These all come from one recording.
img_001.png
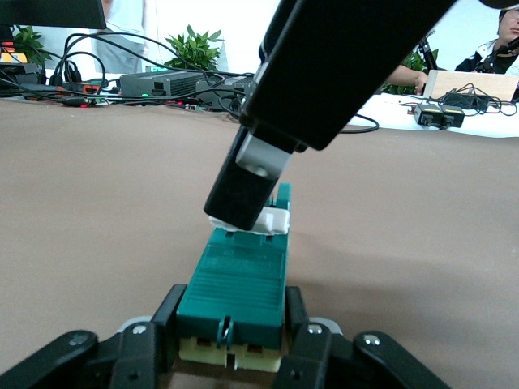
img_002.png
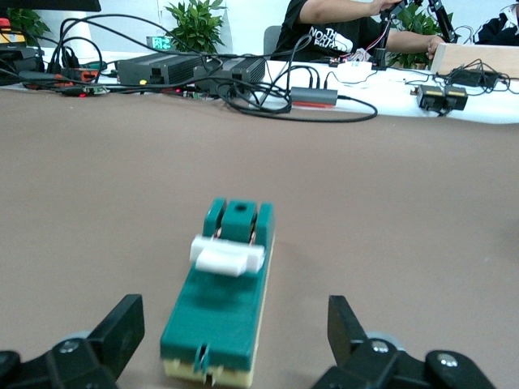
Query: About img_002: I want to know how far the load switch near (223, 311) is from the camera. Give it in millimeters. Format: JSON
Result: {"answer_mm": 160}
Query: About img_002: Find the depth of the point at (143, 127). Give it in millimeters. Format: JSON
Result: {"answer_mm": 478}
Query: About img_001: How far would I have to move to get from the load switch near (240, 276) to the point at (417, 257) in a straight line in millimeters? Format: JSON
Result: {"answer_mm": 140}
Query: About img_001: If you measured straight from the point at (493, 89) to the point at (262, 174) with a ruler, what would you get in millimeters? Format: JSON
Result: {"answer_mm": 1215}
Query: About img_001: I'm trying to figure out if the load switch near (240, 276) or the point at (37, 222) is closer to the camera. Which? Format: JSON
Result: {"answer": "load switch near (240, 276)"}
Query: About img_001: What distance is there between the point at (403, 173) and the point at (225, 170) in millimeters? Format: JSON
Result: {"answer_mm": 296}
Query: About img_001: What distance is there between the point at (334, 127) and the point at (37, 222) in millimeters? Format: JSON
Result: {"answer_mm": 234}
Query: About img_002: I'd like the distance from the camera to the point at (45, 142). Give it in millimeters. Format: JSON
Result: {"answer_mm": 416}
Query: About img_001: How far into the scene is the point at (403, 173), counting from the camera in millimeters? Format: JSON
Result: {"answer_mm": 369}
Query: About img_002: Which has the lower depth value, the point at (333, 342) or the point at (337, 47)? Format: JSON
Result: {"answer": "point at (333, 342)"}
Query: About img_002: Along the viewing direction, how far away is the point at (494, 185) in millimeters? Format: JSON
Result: {"answer_mm": 353}
